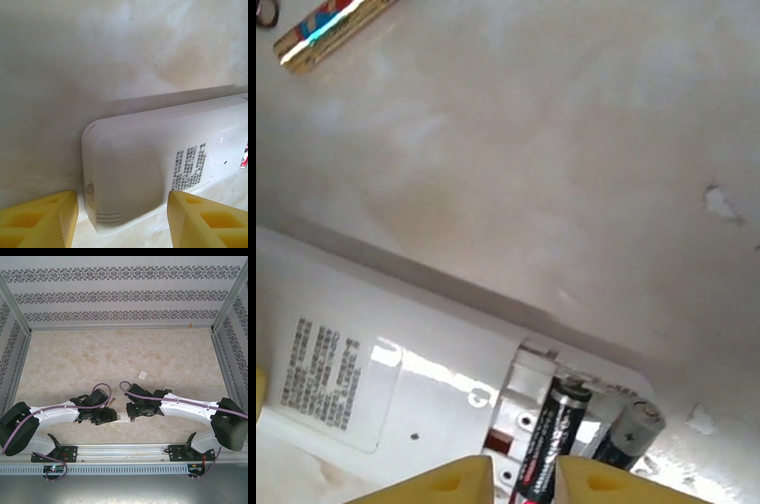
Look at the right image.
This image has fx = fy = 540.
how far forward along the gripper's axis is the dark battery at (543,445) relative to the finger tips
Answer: 1.1 inches.
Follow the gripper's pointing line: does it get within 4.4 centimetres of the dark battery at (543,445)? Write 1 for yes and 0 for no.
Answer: 1
